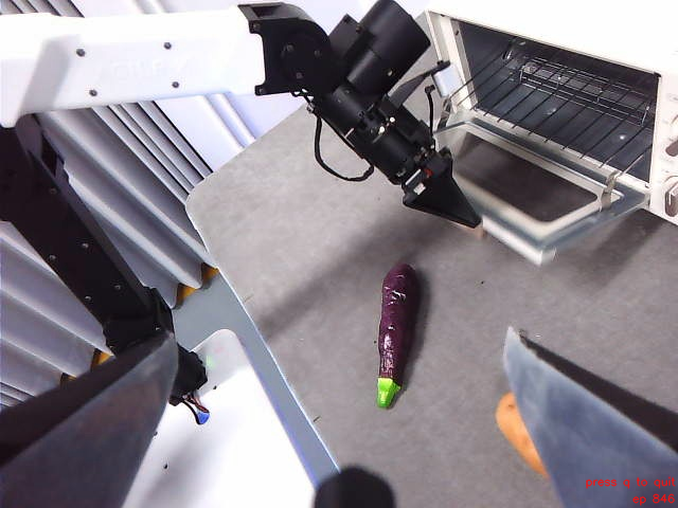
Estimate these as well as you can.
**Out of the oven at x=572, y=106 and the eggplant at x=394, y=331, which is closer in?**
eggplant

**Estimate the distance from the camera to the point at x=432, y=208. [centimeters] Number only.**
47

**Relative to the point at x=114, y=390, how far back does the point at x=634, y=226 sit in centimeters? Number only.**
43

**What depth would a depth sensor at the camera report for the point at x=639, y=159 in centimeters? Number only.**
52

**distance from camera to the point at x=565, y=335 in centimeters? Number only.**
48

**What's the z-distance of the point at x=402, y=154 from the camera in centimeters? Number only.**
44

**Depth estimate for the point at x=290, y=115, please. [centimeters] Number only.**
92

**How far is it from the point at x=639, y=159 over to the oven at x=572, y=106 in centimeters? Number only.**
13

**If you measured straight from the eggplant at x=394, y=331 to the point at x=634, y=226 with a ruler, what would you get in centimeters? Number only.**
28

